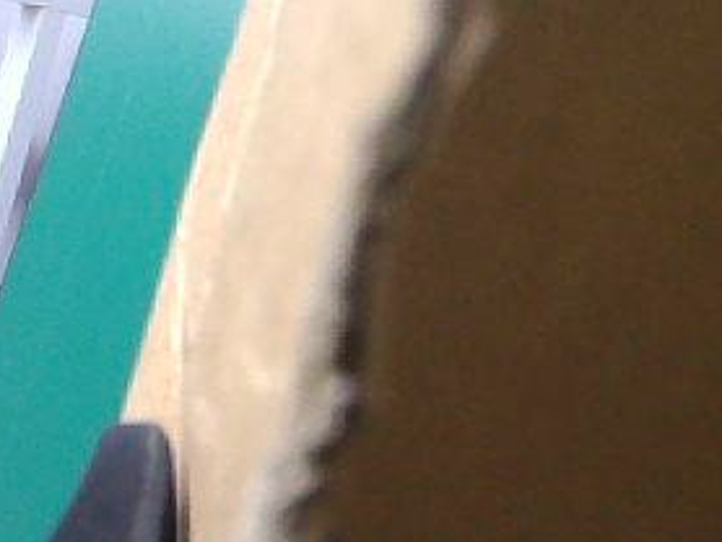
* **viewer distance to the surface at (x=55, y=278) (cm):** 51.4
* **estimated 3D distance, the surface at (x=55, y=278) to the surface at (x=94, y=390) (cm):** 5.9
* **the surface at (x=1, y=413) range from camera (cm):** 53.3
